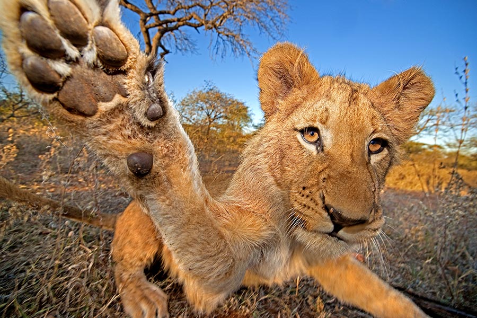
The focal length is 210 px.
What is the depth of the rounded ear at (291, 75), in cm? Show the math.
Edges: (260, 106), (314, 66)
Real size ≈ 12.2 cm
Size in pixels = √((314 − 260)² + (106 − 66)²) = 67 px
Distance = focal length × real size / size in pixels = 210 × 12.2 / 67 = 38.2 cm
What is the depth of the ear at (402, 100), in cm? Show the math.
Edges: (373, 87), (407, 140)
Real size ≈ 11.5 cm
Size in pixels = √((407 − 373)² + (140 − 87)²) = 63 px
Distance = focal length × real size / size in pixels = 210 × 11.5 / 63 = 38.3 cm
